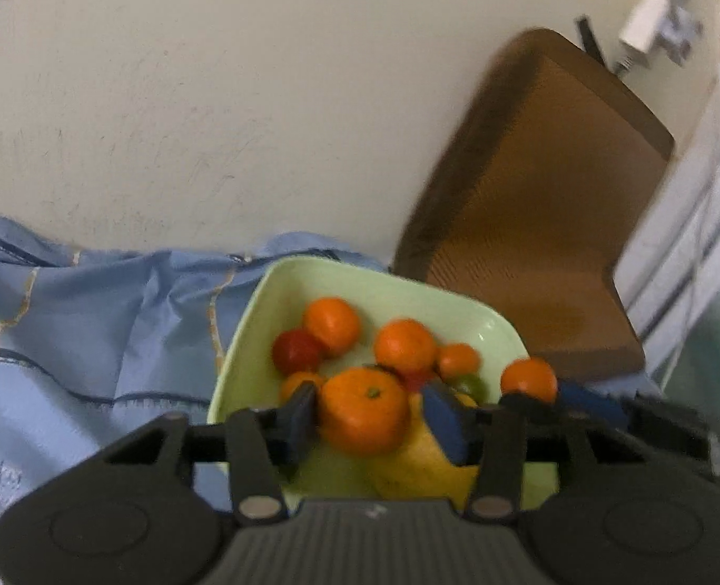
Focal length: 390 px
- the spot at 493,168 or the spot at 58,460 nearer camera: The spot at 58,460.
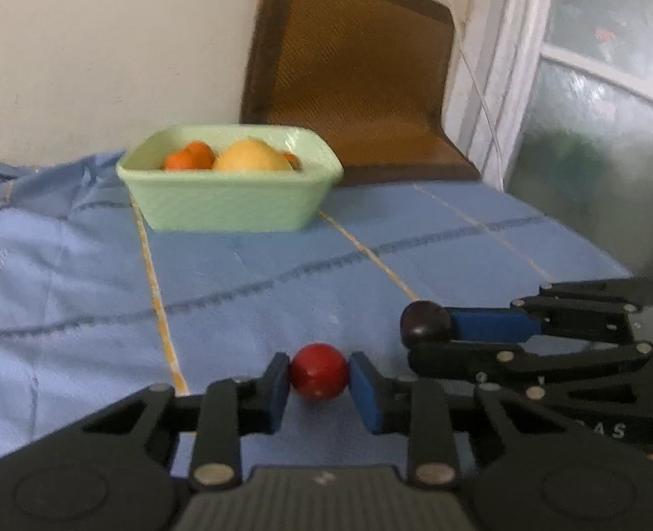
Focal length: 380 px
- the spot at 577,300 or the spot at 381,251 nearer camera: The spot at 577,300.
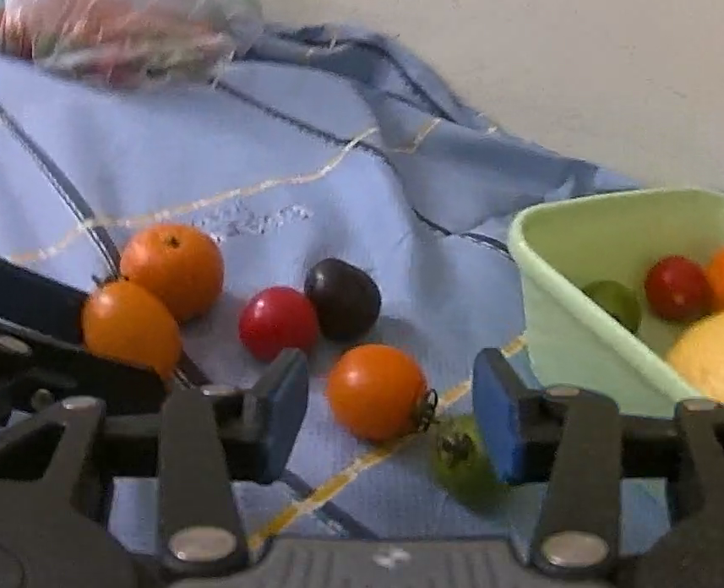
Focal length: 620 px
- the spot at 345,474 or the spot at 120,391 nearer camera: The spot at 120,391.
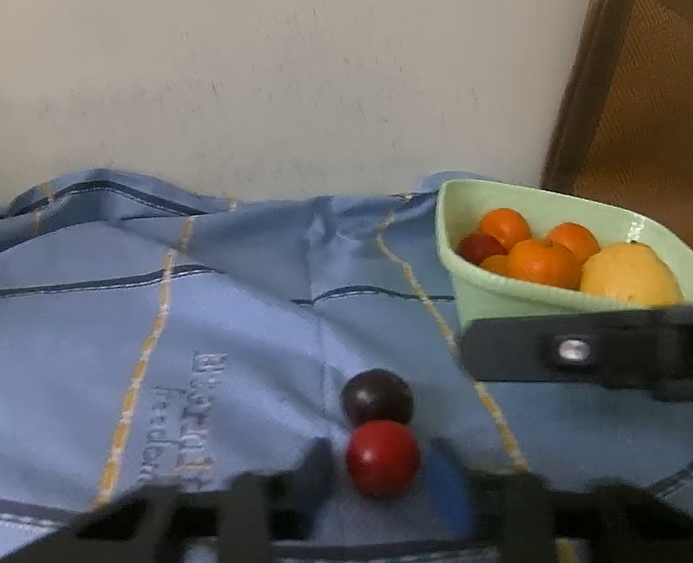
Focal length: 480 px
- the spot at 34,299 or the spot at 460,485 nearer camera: The spot at 460,485.
